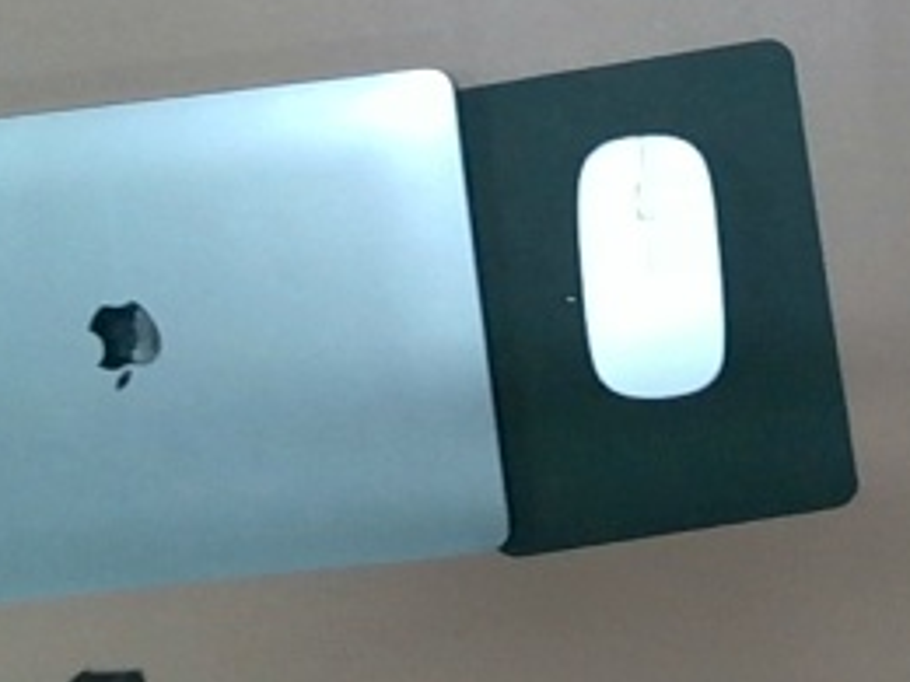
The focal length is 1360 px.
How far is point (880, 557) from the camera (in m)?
0.60
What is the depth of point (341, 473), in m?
0.58
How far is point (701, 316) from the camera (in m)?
0.59
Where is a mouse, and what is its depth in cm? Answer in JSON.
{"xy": [652, 295], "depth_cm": 58.7}
